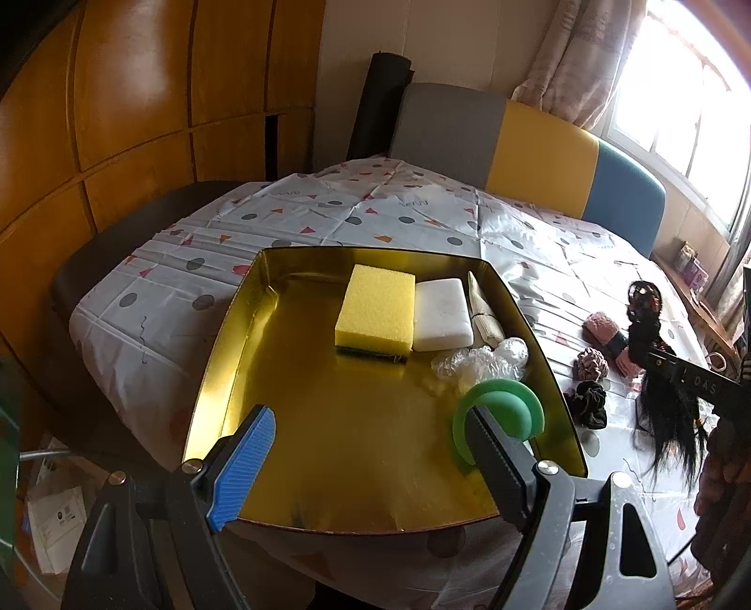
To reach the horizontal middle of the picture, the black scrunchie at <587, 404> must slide left.
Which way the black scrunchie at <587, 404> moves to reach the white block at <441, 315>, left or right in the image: left.
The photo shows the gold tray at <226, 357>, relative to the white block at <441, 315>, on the left.
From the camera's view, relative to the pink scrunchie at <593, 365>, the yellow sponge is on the left.
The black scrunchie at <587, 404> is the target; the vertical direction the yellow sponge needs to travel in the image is down.
